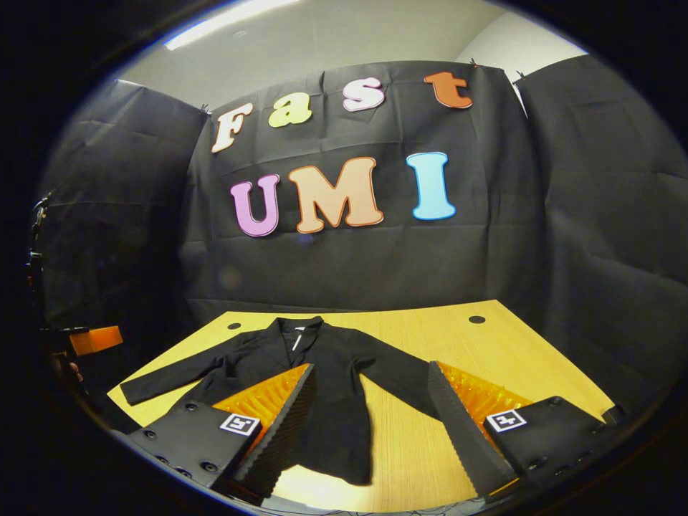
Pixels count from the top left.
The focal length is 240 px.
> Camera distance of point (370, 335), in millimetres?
about 601 millimetres
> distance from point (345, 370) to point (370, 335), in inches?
about 7.0 inches
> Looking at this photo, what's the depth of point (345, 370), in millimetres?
about 440 millimetres
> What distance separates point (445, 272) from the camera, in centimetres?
about 81.4 centimetres
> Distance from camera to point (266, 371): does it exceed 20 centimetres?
yes
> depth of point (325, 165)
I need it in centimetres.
about 91.2 centimetres
